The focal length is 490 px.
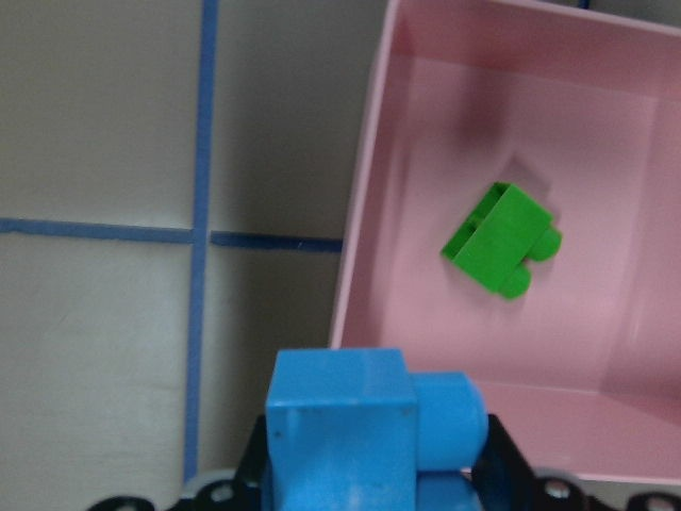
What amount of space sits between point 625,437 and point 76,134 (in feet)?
1.35

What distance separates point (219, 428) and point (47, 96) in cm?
25.7

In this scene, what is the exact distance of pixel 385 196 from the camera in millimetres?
345

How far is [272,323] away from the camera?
14.07 inches

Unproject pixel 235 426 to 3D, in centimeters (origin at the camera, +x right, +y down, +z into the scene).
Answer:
(-8.0, 12.6, 36.9)

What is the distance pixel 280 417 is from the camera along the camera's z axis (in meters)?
0.12

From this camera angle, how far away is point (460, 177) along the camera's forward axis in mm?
348

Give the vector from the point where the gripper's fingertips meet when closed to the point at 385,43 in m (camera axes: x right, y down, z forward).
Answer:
(0.007, -0.158, 0.071)

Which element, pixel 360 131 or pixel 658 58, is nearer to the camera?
pixel 658 58

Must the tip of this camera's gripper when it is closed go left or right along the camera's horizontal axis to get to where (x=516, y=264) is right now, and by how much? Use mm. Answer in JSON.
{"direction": "right", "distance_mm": 102}

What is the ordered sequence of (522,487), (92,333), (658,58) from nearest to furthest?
1. (522,487)
2. (658,58)
3. (92,333)

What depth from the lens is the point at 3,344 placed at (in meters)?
0.34

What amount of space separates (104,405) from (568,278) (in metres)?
0.35

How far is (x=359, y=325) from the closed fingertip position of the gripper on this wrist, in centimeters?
20.0

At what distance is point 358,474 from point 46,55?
1.075 ft

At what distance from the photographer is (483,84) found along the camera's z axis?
338 millimetres

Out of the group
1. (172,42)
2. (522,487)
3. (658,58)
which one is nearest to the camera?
(522,487)

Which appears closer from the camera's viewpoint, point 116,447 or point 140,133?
point 140,133

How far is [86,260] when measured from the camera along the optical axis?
339 mm

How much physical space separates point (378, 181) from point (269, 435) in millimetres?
245

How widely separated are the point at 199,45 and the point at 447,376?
0.28 meters

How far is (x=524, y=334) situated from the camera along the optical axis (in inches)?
14.73

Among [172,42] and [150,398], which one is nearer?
[172,42]

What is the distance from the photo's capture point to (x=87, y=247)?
1.106 ft

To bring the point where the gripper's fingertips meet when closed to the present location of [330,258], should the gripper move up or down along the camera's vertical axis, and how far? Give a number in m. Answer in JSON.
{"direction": "up", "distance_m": 0.057}

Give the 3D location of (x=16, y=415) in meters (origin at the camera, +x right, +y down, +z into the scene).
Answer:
(-0.235, 0.114, 0.353)

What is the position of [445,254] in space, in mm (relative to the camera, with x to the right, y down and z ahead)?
(72, -2, 348)
